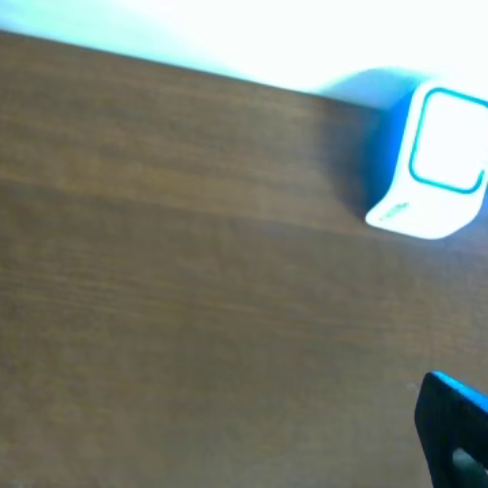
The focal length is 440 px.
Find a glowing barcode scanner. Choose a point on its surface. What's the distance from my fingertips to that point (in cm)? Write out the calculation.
Where the fingertips would meet: at (201, 401), depth ≈ 9.5 cm
Glowing barcode scanner: at (442, 126), depth ≈ 38.4 cm
Ahead = object depth − fingertip depth = 38.4 − 9.5 = 28.9 cm
Right of the fingertips ≈ 20.9 cm
Down from the fingertips ≈ -13.8 cm
Distance = √(ahead² + right² + down²) = √(28.9² + 20.9² + (-13.8)²) = 38.2 cm
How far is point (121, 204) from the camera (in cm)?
39.4
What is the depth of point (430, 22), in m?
0.365
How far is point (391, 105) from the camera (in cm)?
47.2
